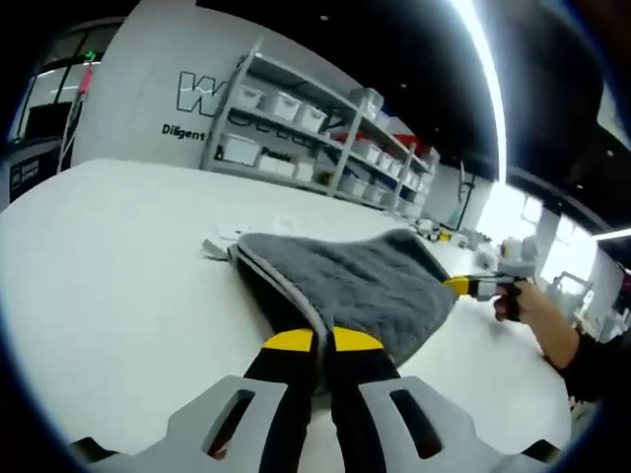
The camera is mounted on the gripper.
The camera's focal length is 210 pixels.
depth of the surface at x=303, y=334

0.10 m

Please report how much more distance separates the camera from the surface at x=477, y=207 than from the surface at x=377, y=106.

1.85 m

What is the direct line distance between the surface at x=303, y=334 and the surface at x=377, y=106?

3.16 m

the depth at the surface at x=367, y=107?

2.41 m

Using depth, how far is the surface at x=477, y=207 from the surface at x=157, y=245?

6.10 m

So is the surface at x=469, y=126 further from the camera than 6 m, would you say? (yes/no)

no

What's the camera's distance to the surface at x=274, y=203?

0.55 m

